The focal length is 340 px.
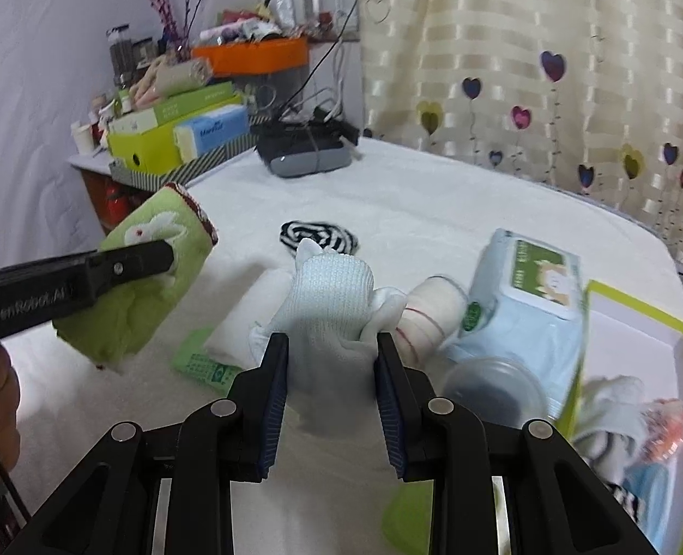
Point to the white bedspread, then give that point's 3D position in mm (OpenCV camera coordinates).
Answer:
[439,199], at (132, -104, 430)

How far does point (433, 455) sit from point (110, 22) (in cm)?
128.1

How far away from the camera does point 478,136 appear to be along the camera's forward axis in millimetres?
610

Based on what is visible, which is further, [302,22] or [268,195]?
[302,22]

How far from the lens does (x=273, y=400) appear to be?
3.40 inches

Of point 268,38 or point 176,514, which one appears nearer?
point 176,514

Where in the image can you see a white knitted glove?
(332, 297)

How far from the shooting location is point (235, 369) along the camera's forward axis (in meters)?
0.235

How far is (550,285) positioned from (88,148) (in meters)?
1.151

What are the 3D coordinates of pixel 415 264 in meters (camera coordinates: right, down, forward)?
(0.075, -0.013, 0.335)

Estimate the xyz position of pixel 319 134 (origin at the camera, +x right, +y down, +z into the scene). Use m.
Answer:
(-0.032, -0.217, 0.479)

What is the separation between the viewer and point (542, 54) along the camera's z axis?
1.559ft

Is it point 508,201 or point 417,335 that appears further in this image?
point 508,201

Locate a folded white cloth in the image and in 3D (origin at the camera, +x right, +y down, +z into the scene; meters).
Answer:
(251, 316), at (-0.067, 0.029, 0.242)

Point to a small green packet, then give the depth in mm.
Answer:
(204,366), 241 mm

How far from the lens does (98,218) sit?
961 millimetres

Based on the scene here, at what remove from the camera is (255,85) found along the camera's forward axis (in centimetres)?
70.4

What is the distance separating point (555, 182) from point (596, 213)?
0.812 ft

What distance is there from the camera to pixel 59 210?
81.1cm

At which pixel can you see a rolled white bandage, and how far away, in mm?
(430, 316), 229 mm

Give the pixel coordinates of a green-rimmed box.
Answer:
(678, 346)

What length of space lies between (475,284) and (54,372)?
0.398 metres

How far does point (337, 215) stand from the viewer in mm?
405
